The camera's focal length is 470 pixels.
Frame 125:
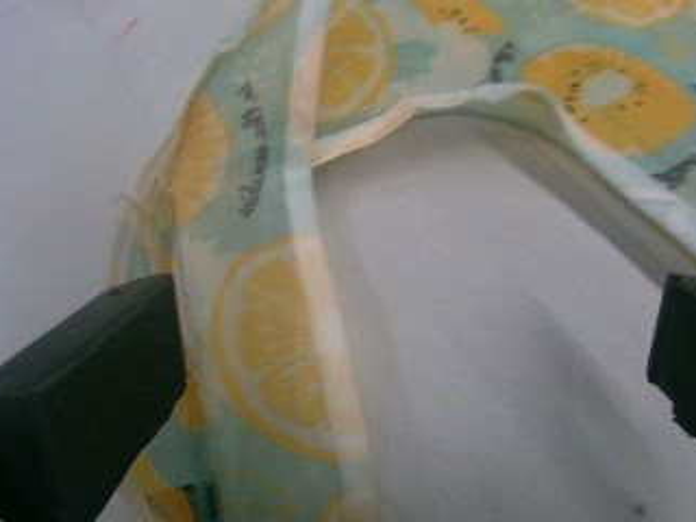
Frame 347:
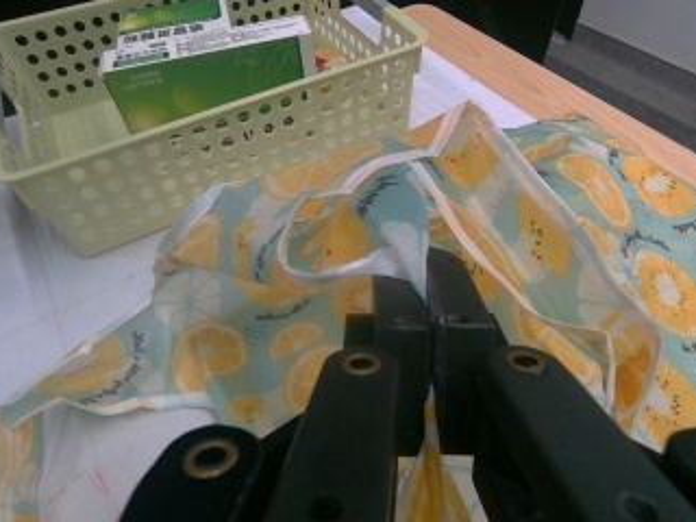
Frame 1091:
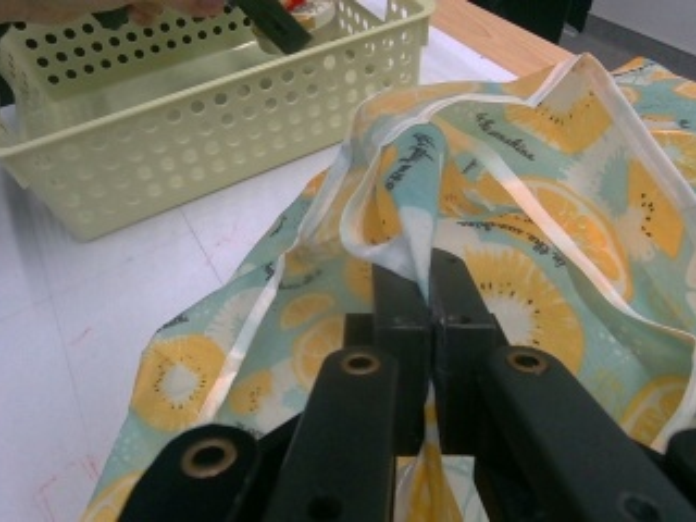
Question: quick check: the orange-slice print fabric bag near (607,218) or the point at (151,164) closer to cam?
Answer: the orange-slice print fabric bag near (607,218)

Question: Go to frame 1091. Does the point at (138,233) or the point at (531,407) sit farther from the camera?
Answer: the point at (138,233)

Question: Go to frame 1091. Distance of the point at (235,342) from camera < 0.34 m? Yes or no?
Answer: yes

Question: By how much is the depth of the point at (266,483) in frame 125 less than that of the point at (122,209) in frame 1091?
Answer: 0.227 m

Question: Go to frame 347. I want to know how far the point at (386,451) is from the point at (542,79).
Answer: 0.504 m

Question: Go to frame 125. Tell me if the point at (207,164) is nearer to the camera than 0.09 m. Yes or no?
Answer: no

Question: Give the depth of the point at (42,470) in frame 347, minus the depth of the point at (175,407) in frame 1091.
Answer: 0.039 m

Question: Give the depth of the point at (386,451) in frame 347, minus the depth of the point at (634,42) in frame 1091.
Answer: -1.442 m

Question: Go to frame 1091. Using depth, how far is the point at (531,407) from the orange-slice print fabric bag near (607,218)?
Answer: 0.157 m

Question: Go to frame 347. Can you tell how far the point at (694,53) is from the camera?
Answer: 1.347 m

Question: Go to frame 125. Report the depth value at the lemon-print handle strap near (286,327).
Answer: 0.104 m

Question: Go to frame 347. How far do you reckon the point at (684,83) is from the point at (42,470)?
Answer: 1.786 m

